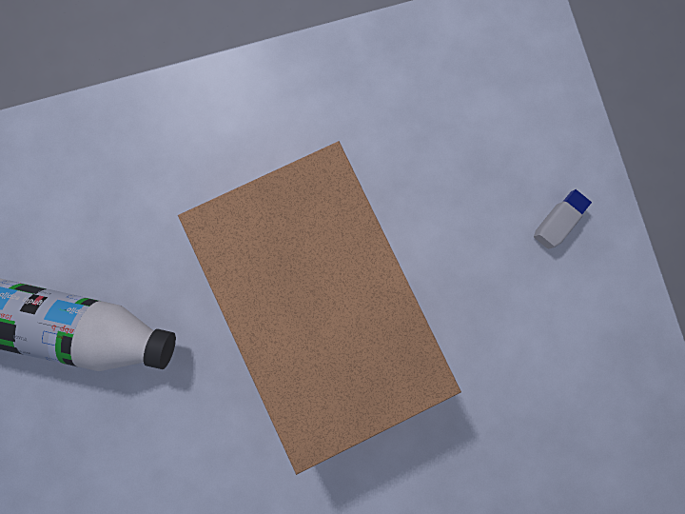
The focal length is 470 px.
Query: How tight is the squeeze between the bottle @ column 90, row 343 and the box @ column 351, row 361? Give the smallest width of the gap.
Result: 5.2 cm
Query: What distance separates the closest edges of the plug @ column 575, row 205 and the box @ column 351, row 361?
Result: 12.9 cm
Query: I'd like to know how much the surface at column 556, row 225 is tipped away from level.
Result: 1 deg
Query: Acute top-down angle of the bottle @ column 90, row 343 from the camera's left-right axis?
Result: 13 deg
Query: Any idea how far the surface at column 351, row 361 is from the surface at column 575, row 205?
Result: 23.8 cm
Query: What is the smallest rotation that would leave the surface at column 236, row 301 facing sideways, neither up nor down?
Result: 90 deg
